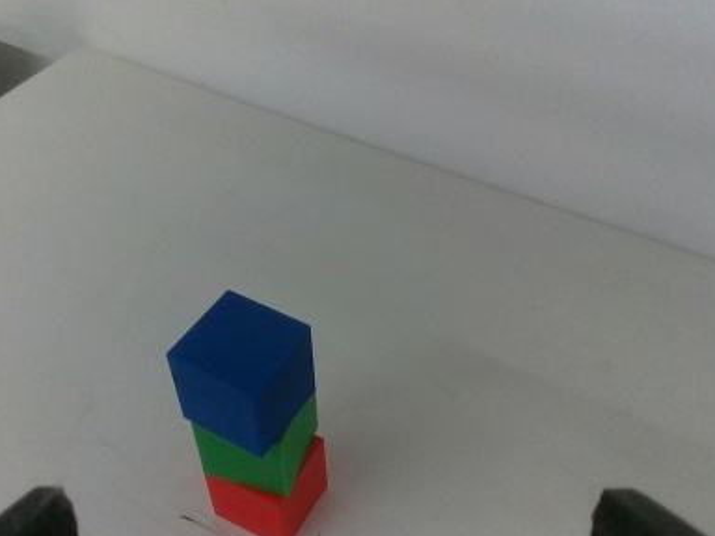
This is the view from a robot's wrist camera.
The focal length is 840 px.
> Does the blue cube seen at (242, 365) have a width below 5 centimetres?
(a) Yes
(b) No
b
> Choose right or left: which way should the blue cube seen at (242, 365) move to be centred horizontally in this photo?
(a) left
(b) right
b
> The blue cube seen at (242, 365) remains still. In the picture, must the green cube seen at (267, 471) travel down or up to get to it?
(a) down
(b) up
b
